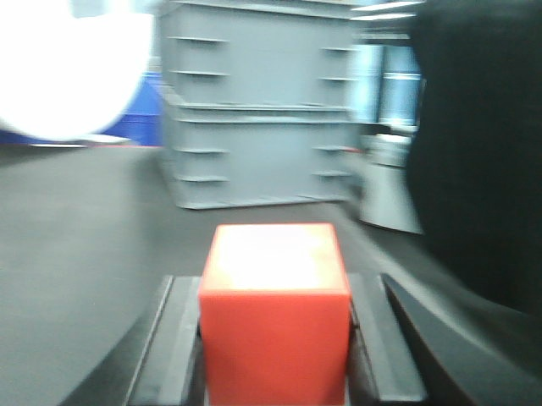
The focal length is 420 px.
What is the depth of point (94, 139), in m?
1.495
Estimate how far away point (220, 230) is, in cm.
11.3
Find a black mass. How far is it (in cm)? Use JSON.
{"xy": [478, 152], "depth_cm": 57.9}
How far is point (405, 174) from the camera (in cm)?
81.1
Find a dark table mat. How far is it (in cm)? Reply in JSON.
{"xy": [77, 245], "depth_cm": 73.2}
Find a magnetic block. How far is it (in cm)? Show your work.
Position in the image: (275, 325)
Endpoints: (199, 316), (353, 313)
Size in the image = √((353 − 199)² + (316 − 313)²) = 154 px
Real size ≈ 3.2 cm
Depth = focal length × real size / size in the image = 420 × 3.2 / 154 = 8.7 cm
